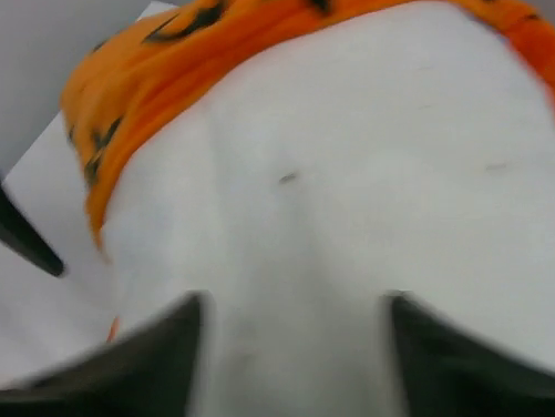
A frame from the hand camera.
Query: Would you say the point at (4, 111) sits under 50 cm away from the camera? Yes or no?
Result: no
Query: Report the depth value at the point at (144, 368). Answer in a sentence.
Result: As far as I can tell, the point at (144, 368) is 9.2 cm from the camera.
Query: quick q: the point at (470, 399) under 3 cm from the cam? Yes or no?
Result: no
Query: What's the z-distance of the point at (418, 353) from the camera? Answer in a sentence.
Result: Measured from the camera, the point at (418, 353) is 11.2 cm away.
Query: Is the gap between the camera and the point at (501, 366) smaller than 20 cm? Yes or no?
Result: yes
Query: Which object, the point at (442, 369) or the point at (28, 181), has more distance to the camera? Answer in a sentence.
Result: For the point at (442, 369) versus the point at (28, 181), the deeper object is the point at (28, 181).
